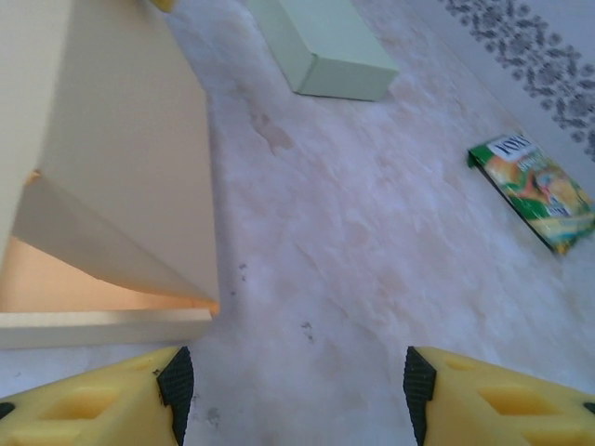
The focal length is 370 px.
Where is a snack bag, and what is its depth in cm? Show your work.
Location: (544, 195)
Edge pixels: (490, 141), (583, 236)
Span in pixels = √((583 - 490)² + (236 - 141)²) = 133 px
True span ≈ 13.7 cm
Depth = focal length · true span / span in pixels = 370 · 13.7 / 133 = 38.1 cm
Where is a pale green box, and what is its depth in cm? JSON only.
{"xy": [327, 53], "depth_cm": 32.3}
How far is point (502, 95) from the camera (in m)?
0.541
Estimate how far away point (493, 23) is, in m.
0.526
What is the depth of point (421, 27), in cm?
58.1
